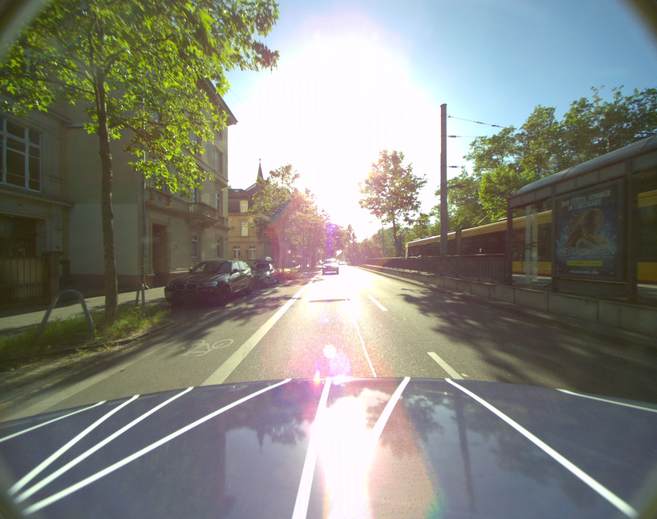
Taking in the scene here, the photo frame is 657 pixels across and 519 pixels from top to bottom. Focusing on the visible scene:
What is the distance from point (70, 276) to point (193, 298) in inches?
389

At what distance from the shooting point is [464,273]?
9.04 meters

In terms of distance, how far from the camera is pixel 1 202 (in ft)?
30.7

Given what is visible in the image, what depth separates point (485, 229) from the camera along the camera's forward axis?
44.2 ft

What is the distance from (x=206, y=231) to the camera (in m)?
17.9

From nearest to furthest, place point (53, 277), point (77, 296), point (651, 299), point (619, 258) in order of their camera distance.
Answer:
point (619, 258) → point (651, 299) → point (53, 277) → point (77, 296)

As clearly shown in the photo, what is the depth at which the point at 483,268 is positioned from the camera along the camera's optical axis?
7.91 m

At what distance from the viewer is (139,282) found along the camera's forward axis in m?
11.6

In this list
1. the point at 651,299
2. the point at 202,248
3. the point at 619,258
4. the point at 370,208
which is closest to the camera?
the point at 619,258

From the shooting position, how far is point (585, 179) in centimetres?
472

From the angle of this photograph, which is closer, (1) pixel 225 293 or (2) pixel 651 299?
(2) pixel 651 299

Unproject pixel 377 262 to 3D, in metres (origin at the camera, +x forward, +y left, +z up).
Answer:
(26.52, -5.45, -0.07)

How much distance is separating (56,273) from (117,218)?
431 centimetres

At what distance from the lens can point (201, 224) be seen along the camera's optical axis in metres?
15.5

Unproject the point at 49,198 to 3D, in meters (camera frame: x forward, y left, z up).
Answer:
(10.86, 13.20, 2.99)

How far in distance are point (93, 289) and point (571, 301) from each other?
705 inches

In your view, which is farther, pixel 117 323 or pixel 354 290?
pixel 354 290

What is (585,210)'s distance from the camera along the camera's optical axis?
4.69 meters

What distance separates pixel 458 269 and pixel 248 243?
29.9 metres

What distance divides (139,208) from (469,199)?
39.6 metres

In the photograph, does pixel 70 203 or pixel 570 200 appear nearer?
pixel 570 200

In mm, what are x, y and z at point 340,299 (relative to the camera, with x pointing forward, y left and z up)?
(8804, -395, -1438)

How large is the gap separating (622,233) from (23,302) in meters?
15.5
